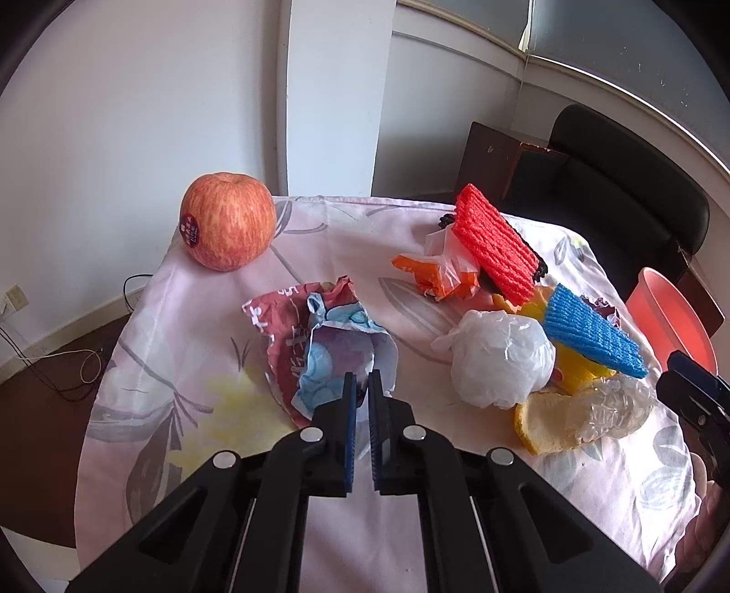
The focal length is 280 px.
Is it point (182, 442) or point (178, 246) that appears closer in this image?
point (182, 442)

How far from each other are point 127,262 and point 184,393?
2.743ft

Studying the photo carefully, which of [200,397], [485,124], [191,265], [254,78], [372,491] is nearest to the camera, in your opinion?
[372,491]

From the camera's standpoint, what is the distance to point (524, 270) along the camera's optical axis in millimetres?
200

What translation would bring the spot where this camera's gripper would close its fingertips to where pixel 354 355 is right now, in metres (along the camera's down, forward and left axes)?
(-0.011, 0.012, 0.004)

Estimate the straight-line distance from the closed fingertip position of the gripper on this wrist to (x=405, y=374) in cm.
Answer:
4.6

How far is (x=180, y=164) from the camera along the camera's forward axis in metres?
0.566

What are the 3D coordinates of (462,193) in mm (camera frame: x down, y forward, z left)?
(-94, 205, -81)

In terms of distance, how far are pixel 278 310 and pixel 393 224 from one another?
0.163 m

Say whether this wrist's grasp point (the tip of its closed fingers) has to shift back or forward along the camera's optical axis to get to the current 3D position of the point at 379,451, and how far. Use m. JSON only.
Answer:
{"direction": "back", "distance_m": 0.055}

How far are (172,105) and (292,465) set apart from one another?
803 mm

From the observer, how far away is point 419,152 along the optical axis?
108.9 cm

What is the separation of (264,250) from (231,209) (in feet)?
0.170

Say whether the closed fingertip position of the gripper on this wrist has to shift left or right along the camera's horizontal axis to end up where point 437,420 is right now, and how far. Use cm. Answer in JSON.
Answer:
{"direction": "right", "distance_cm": 4.3}

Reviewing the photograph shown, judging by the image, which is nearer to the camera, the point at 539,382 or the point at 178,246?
the point at 539,382

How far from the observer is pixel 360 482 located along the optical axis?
0.121 metres

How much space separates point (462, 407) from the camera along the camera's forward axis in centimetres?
15.5

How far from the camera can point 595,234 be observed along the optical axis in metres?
0.684

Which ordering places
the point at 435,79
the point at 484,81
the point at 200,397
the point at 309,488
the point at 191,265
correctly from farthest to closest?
the point at 484,81 → the point at 435,79 → the point at 191,265 → the point at 200,397 → the point at 309,488

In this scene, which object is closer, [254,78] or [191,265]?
[191,265]

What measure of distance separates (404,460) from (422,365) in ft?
0.344

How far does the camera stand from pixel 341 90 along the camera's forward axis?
0.547m

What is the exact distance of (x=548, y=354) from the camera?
0.418ft

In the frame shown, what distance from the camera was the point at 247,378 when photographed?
152 mm

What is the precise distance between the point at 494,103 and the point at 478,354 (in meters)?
1.516

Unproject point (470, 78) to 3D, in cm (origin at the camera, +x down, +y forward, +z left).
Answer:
(-102.6, 86.9, -47.5)

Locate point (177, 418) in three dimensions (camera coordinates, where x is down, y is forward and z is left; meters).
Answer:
(0.063, 0.127, 0.107)
